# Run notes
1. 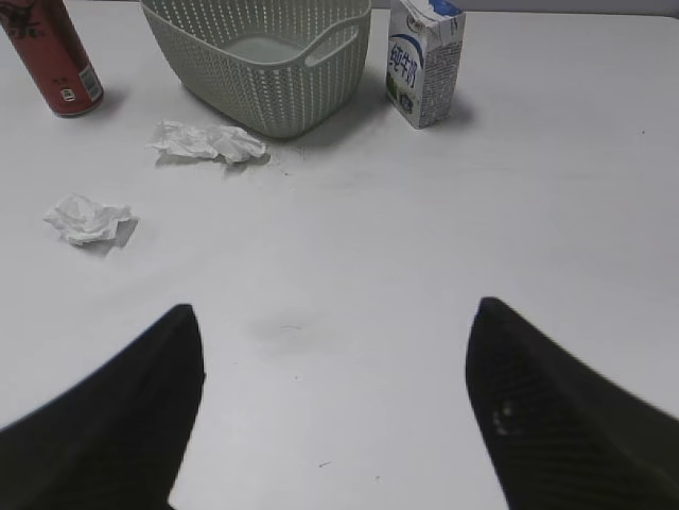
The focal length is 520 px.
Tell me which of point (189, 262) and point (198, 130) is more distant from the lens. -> Probably point (198, 130).
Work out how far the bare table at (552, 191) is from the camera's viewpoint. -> 43.2cm or so.
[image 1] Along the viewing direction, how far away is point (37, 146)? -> It's about 50.5cm away.
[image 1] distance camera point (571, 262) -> Somewhere near 38.7cm.
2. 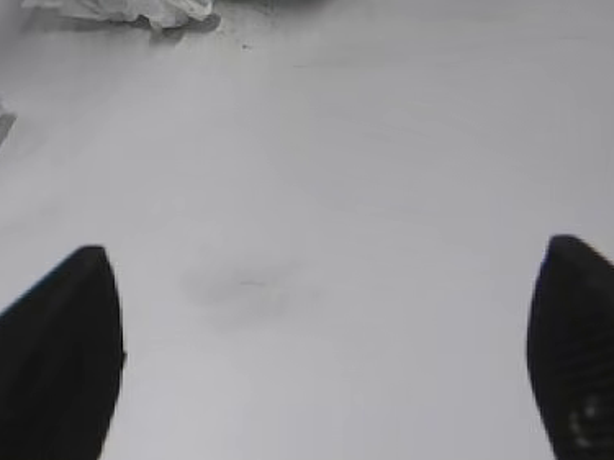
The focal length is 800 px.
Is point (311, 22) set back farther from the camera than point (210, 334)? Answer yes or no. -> Yes
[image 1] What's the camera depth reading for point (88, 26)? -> Approximately 63.6cm.
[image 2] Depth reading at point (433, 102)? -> It's 42.0cm away.
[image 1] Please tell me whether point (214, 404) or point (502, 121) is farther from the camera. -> Point (502, 121) is further away.
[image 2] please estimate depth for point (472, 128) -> The camera is 40.8cm from point (472, 128).
